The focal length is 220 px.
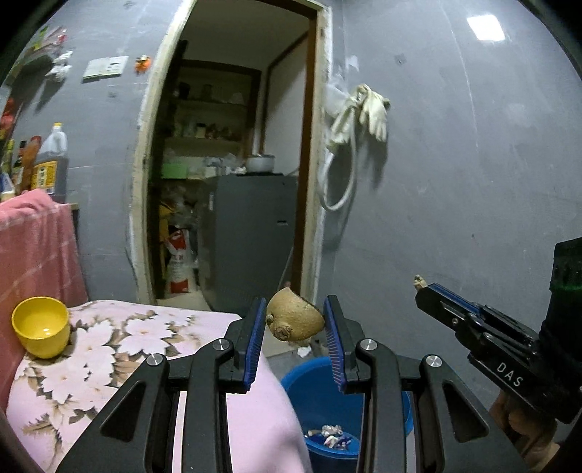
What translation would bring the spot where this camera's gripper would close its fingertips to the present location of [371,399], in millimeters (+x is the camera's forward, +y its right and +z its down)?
(-81, 23, 9)

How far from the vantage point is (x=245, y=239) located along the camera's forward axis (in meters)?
1.185

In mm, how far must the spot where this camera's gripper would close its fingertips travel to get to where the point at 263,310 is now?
32

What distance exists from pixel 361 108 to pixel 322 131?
204 millimetres

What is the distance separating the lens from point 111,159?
49.9 centimetres

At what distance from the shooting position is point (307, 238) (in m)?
0.980

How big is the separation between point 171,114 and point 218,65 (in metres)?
0.673

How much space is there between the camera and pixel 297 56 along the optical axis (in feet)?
4.096

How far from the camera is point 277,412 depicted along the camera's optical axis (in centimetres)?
21.7

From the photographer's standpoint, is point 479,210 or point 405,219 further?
point 405,219

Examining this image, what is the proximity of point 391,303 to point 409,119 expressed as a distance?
2.219 feet

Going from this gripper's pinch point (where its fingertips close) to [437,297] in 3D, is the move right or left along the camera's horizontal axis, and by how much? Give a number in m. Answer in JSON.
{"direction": "right", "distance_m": 0.099}

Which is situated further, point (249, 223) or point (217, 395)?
point (249, 223)

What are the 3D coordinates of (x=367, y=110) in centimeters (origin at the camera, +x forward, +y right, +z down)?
(66.7, 27.2, -48.4)

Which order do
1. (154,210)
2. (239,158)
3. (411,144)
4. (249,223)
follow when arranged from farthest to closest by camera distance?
1. (239,158)
2. (154,210)
3. (249,223)
4. (411,144)

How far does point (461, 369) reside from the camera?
0.476 meters

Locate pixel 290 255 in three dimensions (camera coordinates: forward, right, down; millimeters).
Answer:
(1345, -8, 63)

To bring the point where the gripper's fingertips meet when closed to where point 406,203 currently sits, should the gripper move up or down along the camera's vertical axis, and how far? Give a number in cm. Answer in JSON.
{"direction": "up", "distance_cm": 17.9}

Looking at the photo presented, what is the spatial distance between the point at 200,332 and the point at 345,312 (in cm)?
76.7

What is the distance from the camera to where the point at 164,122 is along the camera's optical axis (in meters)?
1.199

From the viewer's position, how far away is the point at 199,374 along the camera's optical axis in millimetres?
57

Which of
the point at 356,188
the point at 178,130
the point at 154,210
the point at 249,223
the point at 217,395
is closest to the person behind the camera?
the point at 217,395

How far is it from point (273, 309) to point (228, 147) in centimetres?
208.5

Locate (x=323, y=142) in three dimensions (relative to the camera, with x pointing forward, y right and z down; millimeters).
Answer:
(861, 133, -428)

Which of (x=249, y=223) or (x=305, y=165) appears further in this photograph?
(x=249, y=223)

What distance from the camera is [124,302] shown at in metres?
0.372

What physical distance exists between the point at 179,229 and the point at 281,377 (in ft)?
4.119
